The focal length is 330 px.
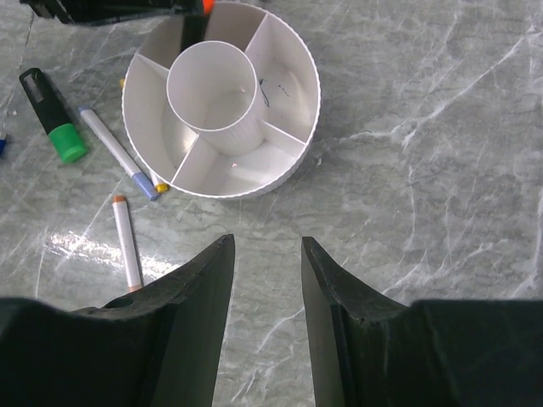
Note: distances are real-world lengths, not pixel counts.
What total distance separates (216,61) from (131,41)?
0.552ft

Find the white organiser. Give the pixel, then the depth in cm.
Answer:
(243,165), 31.2 cm

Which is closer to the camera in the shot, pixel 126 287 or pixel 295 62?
pixel 295 62

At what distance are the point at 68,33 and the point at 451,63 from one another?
1.324 ft

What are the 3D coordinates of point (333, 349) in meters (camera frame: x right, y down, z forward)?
(0.010, 0.027, 0.061)

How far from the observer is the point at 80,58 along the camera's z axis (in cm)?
35.3

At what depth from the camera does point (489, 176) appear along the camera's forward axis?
328mm

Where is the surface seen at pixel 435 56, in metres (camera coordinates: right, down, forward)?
(0.160, -0.147, 0.335)

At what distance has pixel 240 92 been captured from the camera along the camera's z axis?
313 millimetres

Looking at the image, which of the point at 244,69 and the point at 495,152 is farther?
the point at 495,152

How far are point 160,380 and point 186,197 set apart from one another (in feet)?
0.947

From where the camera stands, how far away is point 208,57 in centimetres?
23.7

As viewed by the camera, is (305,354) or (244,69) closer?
(244,69)

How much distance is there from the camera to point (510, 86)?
330 mm

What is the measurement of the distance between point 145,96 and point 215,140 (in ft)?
0.274

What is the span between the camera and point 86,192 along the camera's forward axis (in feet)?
1.139

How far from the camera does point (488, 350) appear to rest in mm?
31

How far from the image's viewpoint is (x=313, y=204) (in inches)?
13.21
